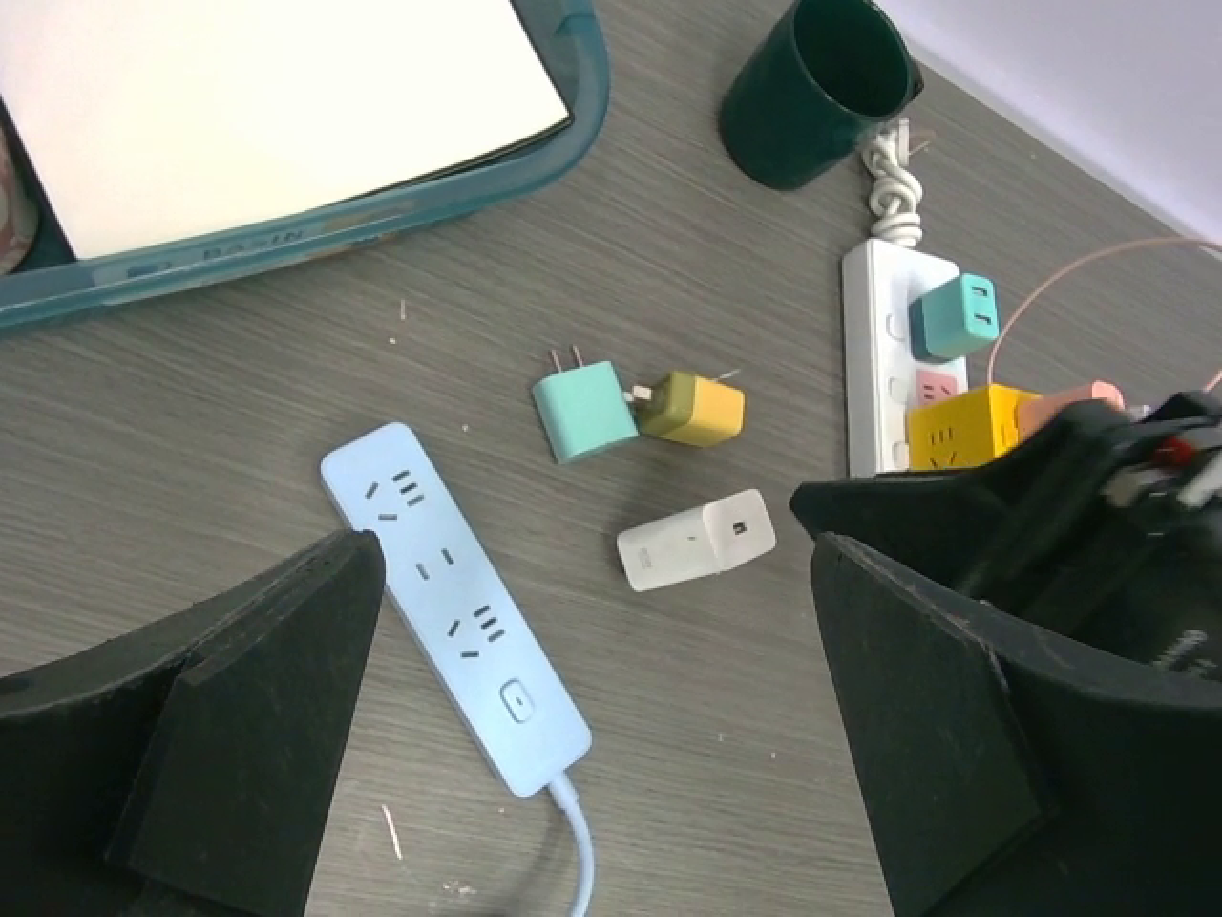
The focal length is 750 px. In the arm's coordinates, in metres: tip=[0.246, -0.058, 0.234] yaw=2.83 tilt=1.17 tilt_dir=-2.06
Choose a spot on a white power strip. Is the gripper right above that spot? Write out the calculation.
White power strip: at (447, 591)
Spot straight below the gripper: (425, 613)
Error right in the image ~ 0.010 m
Error up in the image ~ 0.009 m
Image right, in the arm's axes = (cos(yaw), sin(yaw)) = (cos(2.83), sin(2.83)) = (-0.952, 0.307)
Image up, in the arm's axes = (-sin(yaw), cos(yaw)) = (-0.307, -0.952)
Move = error right * image right + error up * image up = 0.010 * (-0.952, 0.307) + 0.009 * (-0.307, -0.952) = (-0.012, -0.005) m
Target = tip + move = (0.246, -0.058) + (-0.012, -0.005) = (0.234, -0.063) m
Length of the move = sqrt((-0.012)**2 + (-0.005)**2) = 0.013 m
Lined up (within 0.02 m)? 0.013 < 0.02, so yes
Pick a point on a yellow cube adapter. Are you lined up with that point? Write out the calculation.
Yellow cube adapter: at (690, 409)
Spot straight below the gripper: (425, 613)
Error right in the image ~ 0.124 m
Error up in the image ~ 0.102 m
Image right, in the arm's axes = (cos(yaw), sin(yaw)) = (cos(2.83), sin(2.83)) = (-0.952, 0.307)
Image up, in the arm's axes = (-sin(yaw), cos(yaw)) = (-0.307, -0.952)
Move = error right * image right + error up * image up = 0.124 * (-0.952, 0.307) + 0.102 * (-0.307, -0.952) = (-0.149, -0.059) m
Target = tip + move = (0.246, -0.058) + (-0.149, -0.059) = (0.097, -0.117) m
Length of the move = sqrt((-0.149)**2 + (-0.059)**2) = 0.160 m
Lined up (within 0.02 m)? 0.160 >= 0.02, so no
